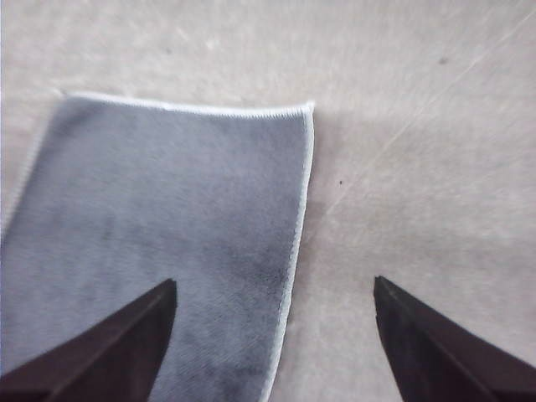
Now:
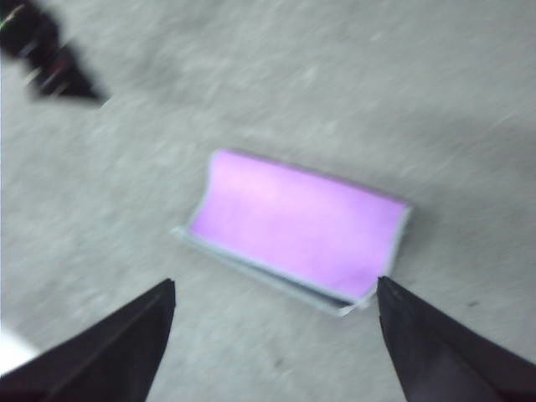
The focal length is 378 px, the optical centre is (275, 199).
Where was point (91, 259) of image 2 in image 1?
out of view
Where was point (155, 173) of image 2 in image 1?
out of view
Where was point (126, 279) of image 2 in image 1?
out of view
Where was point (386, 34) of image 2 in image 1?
[228, 34]
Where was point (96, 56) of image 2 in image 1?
out of view
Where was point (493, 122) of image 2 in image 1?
[387, 139]
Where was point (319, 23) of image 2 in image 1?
[136, 25]
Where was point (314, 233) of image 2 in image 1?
hidden
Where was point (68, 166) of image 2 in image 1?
out of view
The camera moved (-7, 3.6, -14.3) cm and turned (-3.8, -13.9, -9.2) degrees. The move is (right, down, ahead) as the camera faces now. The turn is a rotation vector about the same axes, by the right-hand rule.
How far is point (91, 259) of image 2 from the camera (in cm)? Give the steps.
In image 1: out of view, so can't triangulate
Estimated depth ≈ 49.8 cm
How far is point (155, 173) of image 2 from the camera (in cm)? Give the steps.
In image 1: out of view, so can't triangulate
Estimated depth ≈ 50.8 cm
